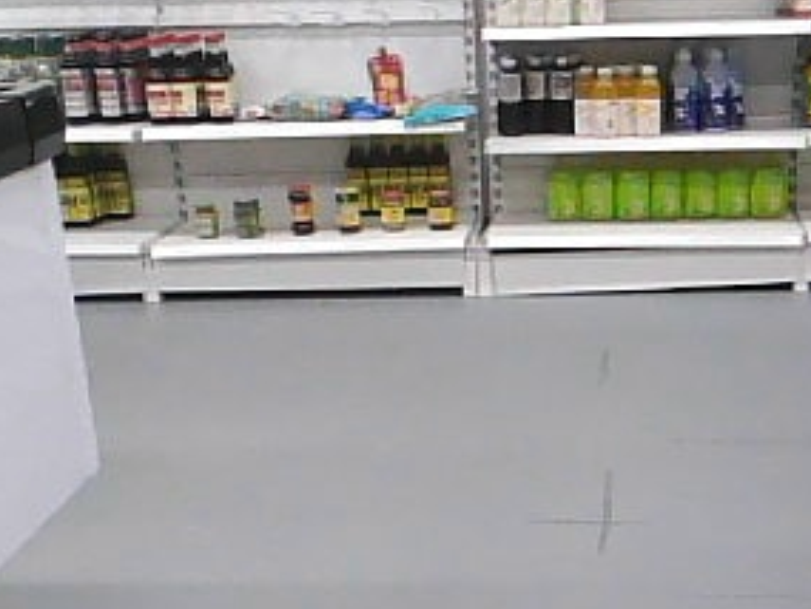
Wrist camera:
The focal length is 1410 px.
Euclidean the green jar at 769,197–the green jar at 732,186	11.4 centimeters
